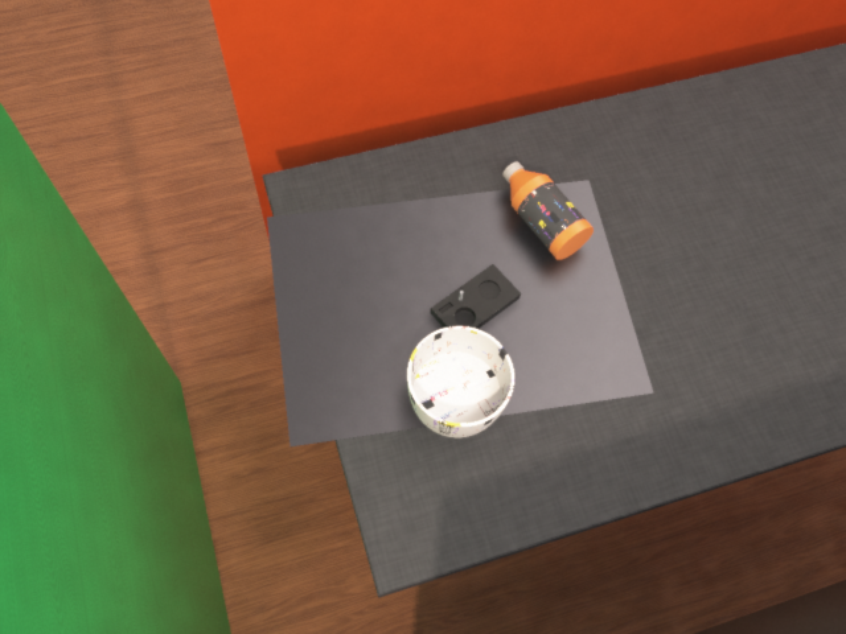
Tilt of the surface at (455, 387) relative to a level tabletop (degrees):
0
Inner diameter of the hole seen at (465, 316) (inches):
1
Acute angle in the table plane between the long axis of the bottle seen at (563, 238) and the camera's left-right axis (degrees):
56
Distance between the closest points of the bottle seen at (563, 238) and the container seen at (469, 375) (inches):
7
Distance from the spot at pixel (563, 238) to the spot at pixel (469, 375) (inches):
9
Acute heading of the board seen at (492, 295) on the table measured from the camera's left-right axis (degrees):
39
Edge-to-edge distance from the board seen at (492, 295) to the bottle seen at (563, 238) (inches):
3
